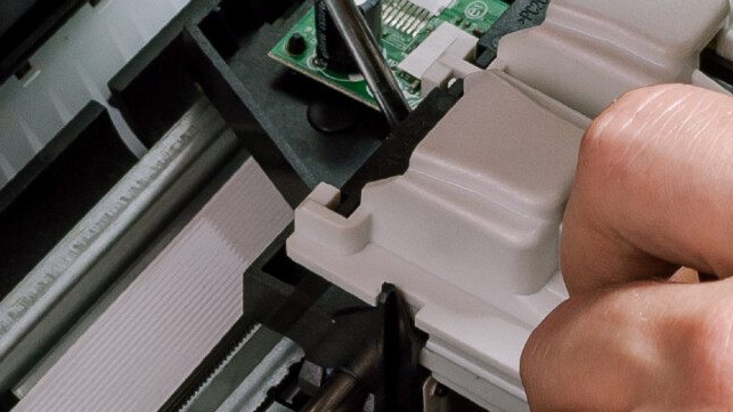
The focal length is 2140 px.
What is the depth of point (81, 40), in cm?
51.1
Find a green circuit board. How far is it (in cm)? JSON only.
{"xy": [392, 40], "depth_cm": 46.2}
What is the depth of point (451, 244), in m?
0.385
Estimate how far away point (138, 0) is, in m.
0.522
